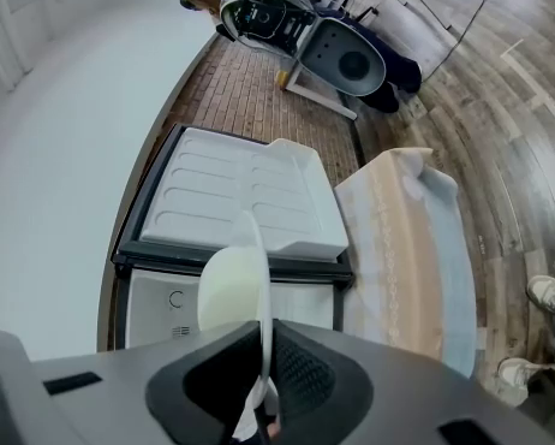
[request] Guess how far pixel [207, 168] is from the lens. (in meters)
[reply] 0.382 m
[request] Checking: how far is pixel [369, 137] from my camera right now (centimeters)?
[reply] 146.4 cm
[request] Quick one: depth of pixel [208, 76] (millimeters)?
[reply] 1071 mm
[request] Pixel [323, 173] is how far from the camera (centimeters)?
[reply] 46.9 cm
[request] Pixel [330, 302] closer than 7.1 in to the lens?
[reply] no
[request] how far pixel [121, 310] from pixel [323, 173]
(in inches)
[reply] 20.9 in
